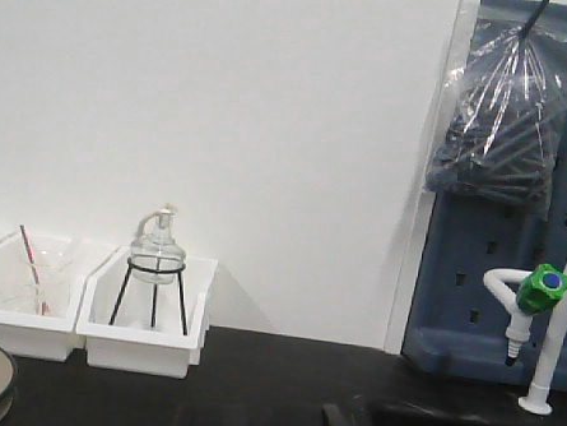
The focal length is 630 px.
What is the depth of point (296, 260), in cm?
99.4
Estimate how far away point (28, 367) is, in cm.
79.8
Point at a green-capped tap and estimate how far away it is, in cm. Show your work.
Position in the image: (544, 286)
Endpoints: (521, 310), (560, 271)
Apparent size = √((560 − 521)² + (310 − 271)²) = 55 px
Physical size ≈ 5.5 cm
Depth = focal length × physical size / apparent size = 630 × 5.5 / 55 = 63.0 cm
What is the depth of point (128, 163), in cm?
95.5
